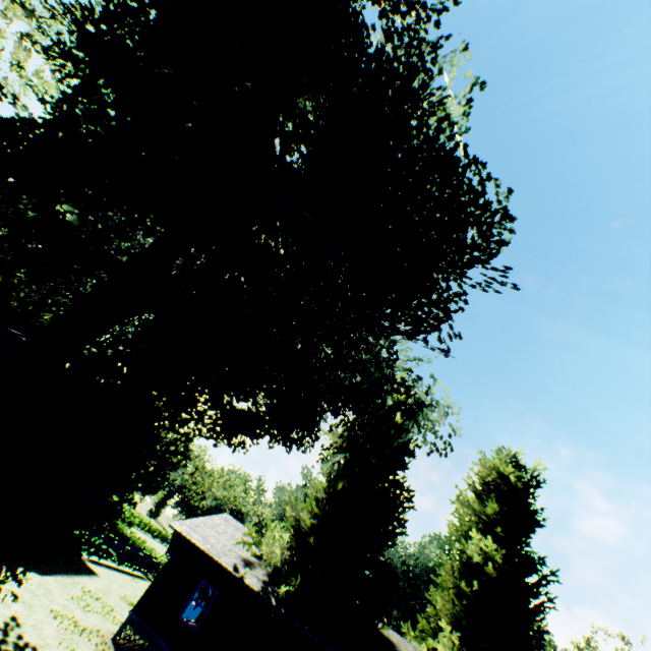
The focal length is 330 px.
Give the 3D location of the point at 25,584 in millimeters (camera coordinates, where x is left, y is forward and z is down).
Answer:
(12417, 13492, 10731)

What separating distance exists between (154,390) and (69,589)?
17163 mm

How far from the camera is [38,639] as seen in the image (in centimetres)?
1071

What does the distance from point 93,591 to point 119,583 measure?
6.38 meters

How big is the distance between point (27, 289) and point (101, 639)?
48.4m

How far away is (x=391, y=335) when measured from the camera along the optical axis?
1379 cm

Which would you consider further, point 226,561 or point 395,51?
point 226,561

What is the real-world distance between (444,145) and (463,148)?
4.31 meters

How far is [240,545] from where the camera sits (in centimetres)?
1830

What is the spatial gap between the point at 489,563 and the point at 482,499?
287 inches

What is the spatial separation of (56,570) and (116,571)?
424 inches

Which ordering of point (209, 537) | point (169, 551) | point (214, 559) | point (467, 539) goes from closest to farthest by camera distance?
point (214, 559) < point (209, 537) < point (467, 539) < point (169, 551)

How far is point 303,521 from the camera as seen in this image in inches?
747

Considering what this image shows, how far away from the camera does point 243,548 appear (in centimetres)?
1811

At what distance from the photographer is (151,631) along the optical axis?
14469 mm

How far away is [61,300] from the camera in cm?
2011

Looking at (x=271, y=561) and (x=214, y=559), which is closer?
(x=214, y=559)

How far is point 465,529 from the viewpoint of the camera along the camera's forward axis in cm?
2894

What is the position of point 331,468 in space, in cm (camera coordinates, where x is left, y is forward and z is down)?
(-39, 2292, 1006)

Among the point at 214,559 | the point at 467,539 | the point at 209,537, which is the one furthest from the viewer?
the point at 467,539

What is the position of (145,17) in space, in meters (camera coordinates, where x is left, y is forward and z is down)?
(6.77, 12.27, -11.60)

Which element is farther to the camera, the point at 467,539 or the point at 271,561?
the point at 467,539

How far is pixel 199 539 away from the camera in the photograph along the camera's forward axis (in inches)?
642
